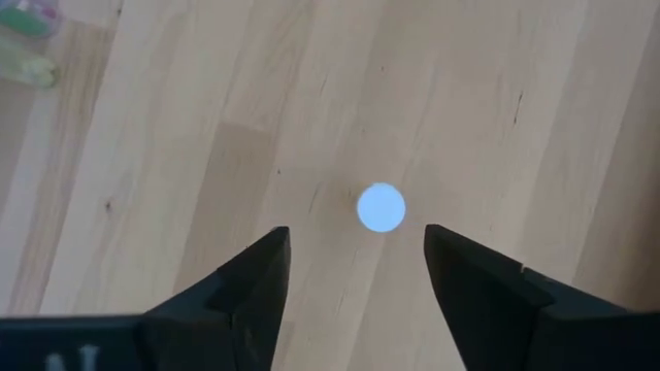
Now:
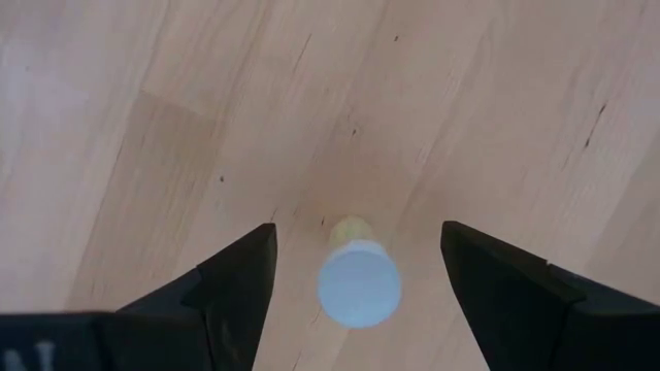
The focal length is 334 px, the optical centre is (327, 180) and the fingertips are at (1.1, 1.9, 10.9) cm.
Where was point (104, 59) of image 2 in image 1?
[196, 100]
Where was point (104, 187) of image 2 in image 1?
[200, 187]
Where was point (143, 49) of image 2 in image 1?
[221, 92]
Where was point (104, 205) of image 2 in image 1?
[200, 200]
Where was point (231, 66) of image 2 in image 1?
[278, 97]
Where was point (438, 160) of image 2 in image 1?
[418, 148]
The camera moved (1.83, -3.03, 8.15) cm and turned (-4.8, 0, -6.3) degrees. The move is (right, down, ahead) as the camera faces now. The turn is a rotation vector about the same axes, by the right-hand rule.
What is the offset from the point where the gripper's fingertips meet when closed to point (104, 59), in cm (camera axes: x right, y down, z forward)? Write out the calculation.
In image 1: (196, 100)
Lens distortion: small
Without the rotation = (196, 100) rotated by (4.8, 0, 6.3) degrees = (204, 55)
Disparity in x = 204 - 104 = 100 px
Pixels from centre = 204 - 327 = -123 px
Depth = (focal length · move right - pixels from centre · move ahead) / disparity = (334 · 1.83 - (-123) · 8.15) / 100 = (611.22 - (-1002.45)) / 100 = 1613.67 / 100 = 16.1 cm
Right of the camera ≈ -10.9 cm
Down from the camera ≈ -6.0 cm
Offset = (right, down, depth) - fingertips = (-10.9, -6.0, 16.1) - (1.1, 1.9, 10.9) = (-12.0, -7.9, 5.2) cm
Between the fingers? no
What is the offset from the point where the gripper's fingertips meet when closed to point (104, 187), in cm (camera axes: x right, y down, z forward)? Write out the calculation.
In image 1: (200, 187)
Lens distortion: small
Without the rotation = (200, 187) rotated by (4.8, 0, 6.3) degrees = (201, 145)
Disparity in x = 201 - 104 = 97 px
Pixels from centre = 201 - 327 = -126 px
Depth = (focal length · move right - pixels from centre · move ahead) / disparity = (334 · 1.83 - (-126) · 8.15) / 97 = (611.22 - (-1026.9)) / 97 = 1638.12 / 97 = 16.9 cm
Right of the camera = (x - centre x) · depth / focal length = (104 - 327) · 16.9 / 334 = -11.3 cm
Down from the camera = (y - centre y) · depth / focal length = (187 - 180) · 16.9 / 334 = 0.4 cm
Offset = (right, down, depth) - fingertips = (-11.3, 0.4, 16.9) - (1.1, 1.9, 10.9) = (-12.4, -1.5, 6.0) cm
Between the fingers? no
